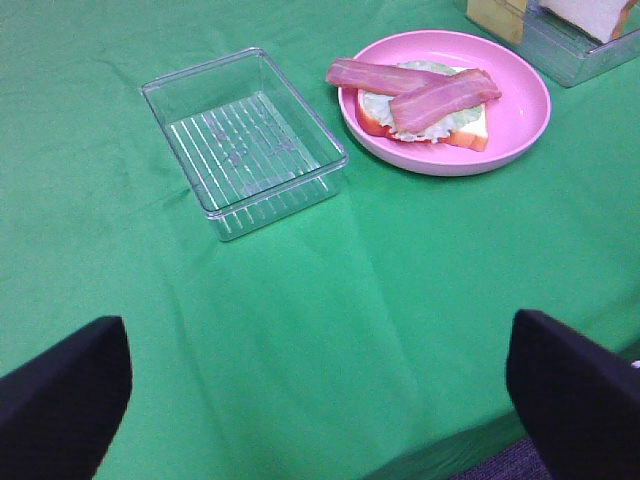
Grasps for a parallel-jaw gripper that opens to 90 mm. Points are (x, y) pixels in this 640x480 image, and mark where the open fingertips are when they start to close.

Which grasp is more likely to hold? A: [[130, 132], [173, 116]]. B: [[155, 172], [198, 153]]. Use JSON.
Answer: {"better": "B", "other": "off_balance"}

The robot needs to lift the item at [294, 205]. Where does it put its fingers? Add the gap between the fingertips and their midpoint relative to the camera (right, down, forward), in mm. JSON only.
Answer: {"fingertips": [[284, 139], [347, 141]], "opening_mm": 62, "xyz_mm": [-2, -76, 480]}

